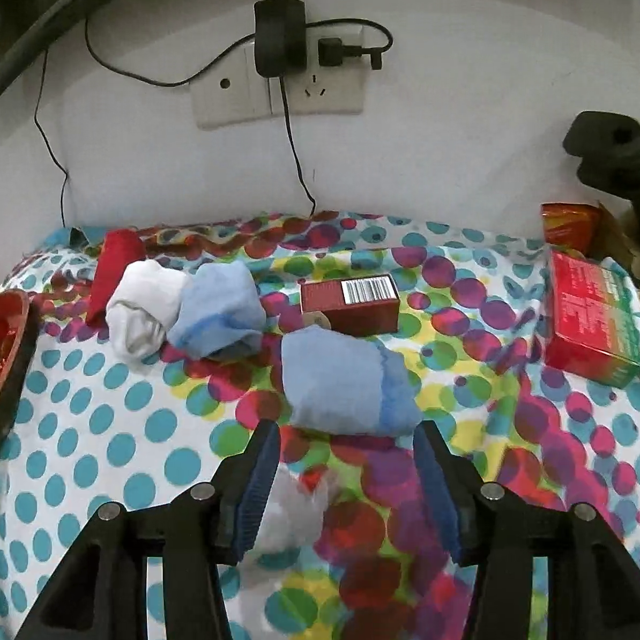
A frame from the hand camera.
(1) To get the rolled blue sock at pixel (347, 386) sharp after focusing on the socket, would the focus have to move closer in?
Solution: yes
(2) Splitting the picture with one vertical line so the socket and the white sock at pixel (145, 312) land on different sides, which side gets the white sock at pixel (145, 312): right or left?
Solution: left
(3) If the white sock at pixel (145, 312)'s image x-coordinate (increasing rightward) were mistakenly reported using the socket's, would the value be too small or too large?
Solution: too large
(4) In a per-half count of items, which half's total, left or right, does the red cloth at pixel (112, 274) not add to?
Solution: right
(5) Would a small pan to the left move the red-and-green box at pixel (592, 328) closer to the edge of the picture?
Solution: yes
